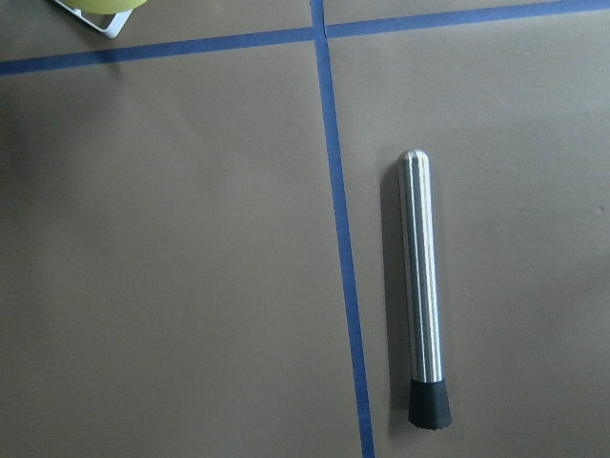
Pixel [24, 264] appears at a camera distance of 336 mm.
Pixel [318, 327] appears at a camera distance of 349 mm.
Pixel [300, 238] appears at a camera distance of 344 mm.
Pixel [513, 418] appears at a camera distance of 360 mm.
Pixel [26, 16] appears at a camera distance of 324 mm.
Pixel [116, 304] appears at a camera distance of 341 mm.
